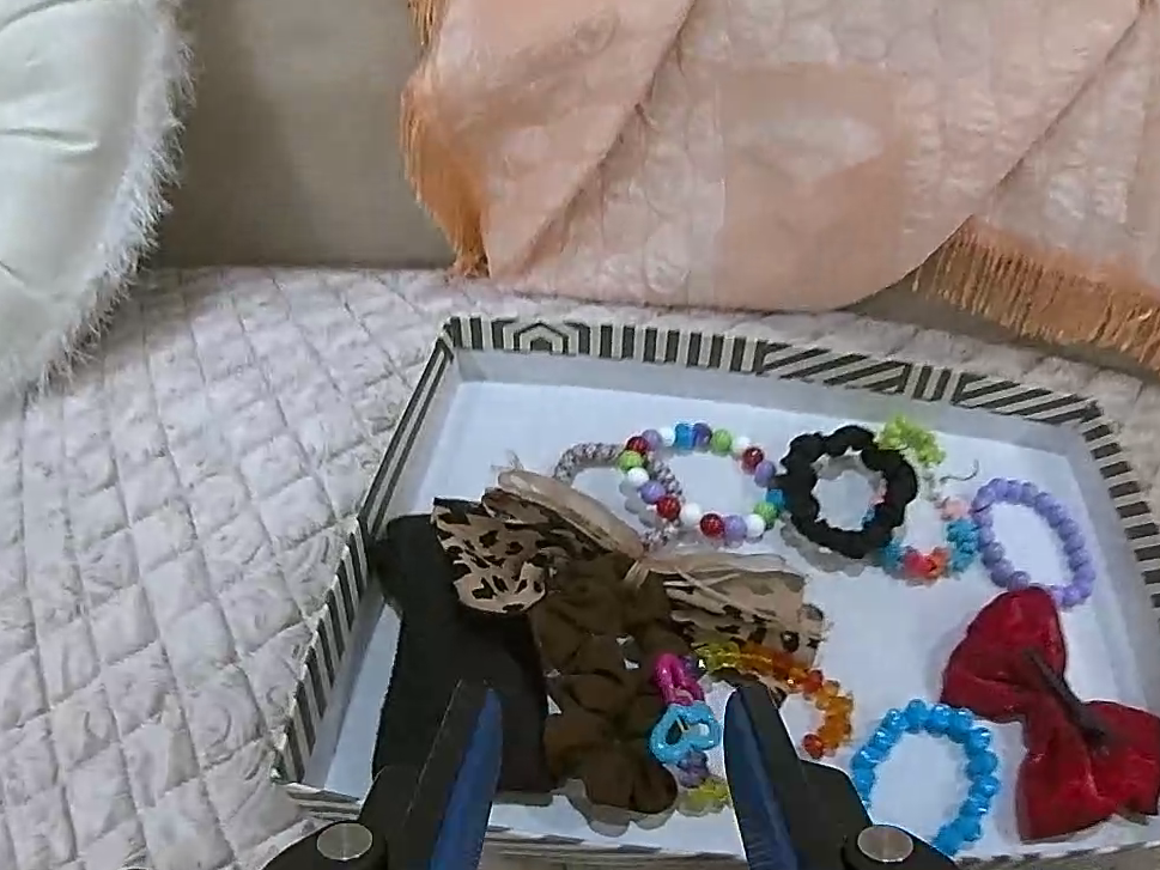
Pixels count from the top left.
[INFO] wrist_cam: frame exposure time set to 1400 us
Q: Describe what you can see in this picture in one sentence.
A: A shallow box with a striped rim sits on a pale quilted surface, holding beaded bracelets, scrunchies and bows, with a peach fringed cloth behind it and my gripper's jaws in front.
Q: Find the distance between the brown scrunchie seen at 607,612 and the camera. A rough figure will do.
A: Looks like 23cm.
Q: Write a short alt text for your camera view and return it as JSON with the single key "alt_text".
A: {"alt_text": "Gripper jaws over a striped-rim box of colourful bracelets and hair accessories on a quilted cover"}
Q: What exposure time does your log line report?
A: 1400 us
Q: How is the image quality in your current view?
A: The scene is evenly lit and readable, though fine detail looks somewhat soft and grainy.
